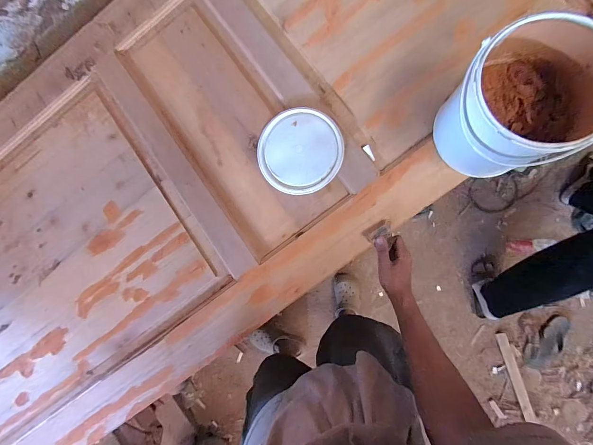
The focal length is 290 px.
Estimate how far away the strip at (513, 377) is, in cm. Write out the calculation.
Endpoints: (501, 332), (532, 422)
Actual size: about 41.2 cm
Size in the image = sqrt((532 - 501)^2 + (422 - 332)^2) = 95 px
Depth = focal length * actual size / size in the image = 290 * 41.2 / 95 = 125.8 cm
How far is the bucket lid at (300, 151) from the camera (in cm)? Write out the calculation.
Endpoints: (256, 152), (344, 152)
Actual size: about 18.3 cm
Size in the image = 344 - 256 = 88 px
Depth = focal length * actual size / size in the image = 290 * 18.3 / 88 = 60.3 cm
